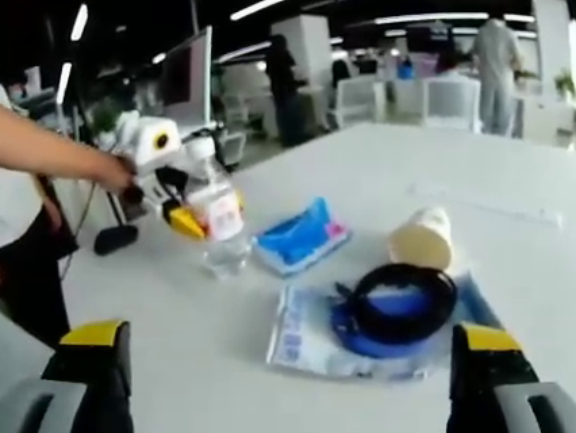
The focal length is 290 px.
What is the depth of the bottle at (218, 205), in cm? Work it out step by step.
Physical size: about 5.2 cm
Opposite edges: (194, 213), (238, 199)
Apparent size = sqrt((238 - 194)^2 + (213 - 199)^2) = 46 px
Distance from the camera = focal length * physical size / apparent size = 290 * 5.2 / 46 = 32.8 cm
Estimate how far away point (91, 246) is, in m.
0.477
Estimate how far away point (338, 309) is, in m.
0.265
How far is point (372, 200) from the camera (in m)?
0.492
